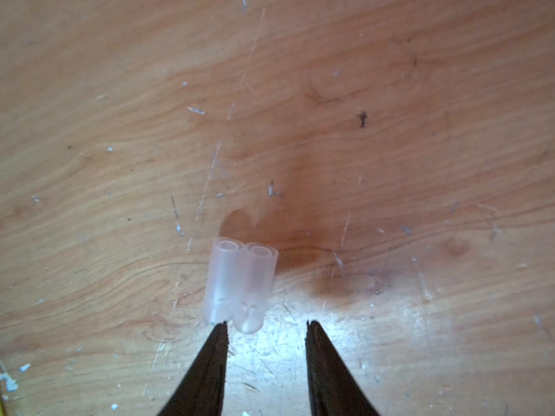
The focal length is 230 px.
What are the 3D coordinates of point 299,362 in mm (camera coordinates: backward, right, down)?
(-120, 11, 73)

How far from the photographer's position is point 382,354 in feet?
0.372

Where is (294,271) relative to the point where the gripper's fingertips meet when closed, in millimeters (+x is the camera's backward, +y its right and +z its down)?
(-17, 13, -20)

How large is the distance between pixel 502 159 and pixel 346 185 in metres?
0.058

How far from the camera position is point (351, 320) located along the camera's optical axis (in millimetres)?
113

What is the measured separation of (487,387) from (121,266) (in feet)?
0.605

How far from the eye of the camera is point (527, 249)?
0.097m

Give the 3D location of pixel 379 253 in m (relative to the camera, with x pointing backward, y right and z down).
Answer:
(-0.105, 0.045, 0.019)

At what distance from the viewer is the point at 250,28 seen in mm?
96

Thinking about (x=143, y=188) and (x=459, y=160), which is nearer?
(x=459, y=160)

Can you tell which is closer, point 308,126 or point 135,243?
point 308,126

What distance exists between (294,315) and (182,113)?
106 mm

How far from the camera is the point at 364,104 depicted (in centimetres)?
9.6

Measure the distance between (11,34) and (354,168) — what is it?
0.184m

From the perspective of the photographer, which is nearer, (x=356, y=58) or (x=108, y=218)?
(x=356, y=58)

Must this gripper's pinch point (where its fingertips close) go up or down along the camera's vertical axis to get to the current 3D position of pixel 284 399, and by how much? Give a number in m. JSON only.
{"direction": "down", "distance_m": 0.046}

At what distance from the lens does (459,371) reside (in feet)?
0.360

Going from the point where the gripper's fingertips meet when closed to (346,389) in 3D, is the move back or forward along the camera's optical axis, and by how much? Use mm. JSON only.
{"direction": "back", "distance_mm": 32}

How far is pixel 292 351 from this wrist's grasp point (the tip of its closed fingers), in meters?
0.034

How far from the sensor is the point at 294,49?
9.6 cm

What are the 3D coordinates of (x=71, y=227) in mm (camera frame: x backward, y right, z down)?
(-127, -116, 11)

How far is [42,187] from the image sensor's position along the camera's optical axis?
125mm

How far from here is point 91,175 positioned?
119 mm

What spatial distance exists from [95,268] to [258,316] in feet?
0.321

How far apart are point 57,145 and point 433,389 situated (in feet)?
0.719
